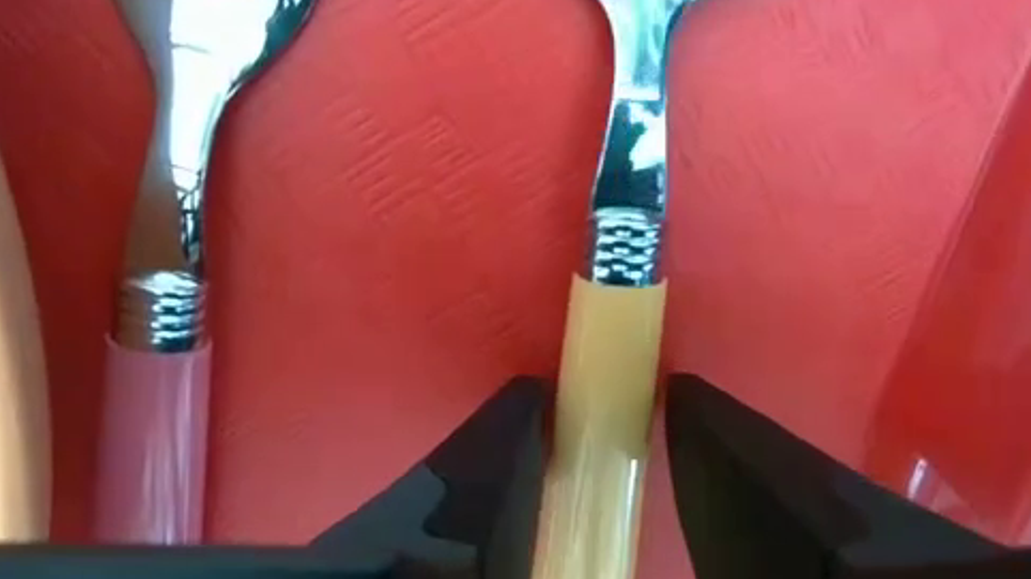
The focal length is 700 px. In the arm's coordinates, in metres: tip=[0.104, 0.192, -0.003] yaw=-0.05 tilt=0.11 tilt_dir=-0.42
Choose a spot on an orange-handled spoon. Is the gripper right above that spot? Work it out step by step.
Orange-handled spoon: pixel (625, 150)
Where the gripper would land: (601, 402)
Error right in the image ~ 0.001 m
Error up in the image ~ 0.040 m
Image right, in the arm's axes = (cos(yaw), sin(yaw)) = (cos(-0.05), sin(-0.05)) = (0.999, -0.050)
Image up, in the arm's axes = (-sin(yaw), cos(yaw)) = (0.050, 0.999)
Move = error right * image right + error up * image up = 0.001 * (0.999, -0.050) + 0.040 * (0.050, 0.999) = (0.003, 0.040) m
Goal = tip + move = (0.104, 0.192) + (0.003, 0.040) = (0.107, 0.232) m
Length of the move = sqrt(0.003**2 + 0.040**2) = 0.040 m
Lined up (within 0.02 m)? 0.040 >= 0.02, so no
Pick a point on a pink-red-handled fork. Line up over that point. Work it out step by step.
Pink-red-handled fork: pixel (165, 409)
Where the gripper would land: (601, 402)
Error right in the image ~ -0.061 m
Error up in the image ~ 0.008 m
Image right, in the arm's axes = (cos(yaw), sin(yaw)) = (cos(-0.05), sin(-0.05)) = (0.999, -0.050)
Image up, in the arm's axes = (-sin(yaw), cos(yaw)) = (0.050, 0.999)
Move = error right * image right + error up * image up = -0.061 * (0.999, -0.050) + 0.008 * (0.050, 0.999) = (-0.061, 0.011) m
Goal = tip + move = (0.104, 0.192) + (-0.061, 0.011) = (0.043, 0.203) m
Length of the move = sqrt((-0.061)**2 + 0.011**2) = 0.062 m
Lined up before the move (within 0.02 m)? 0.062 >= 0.02, so no
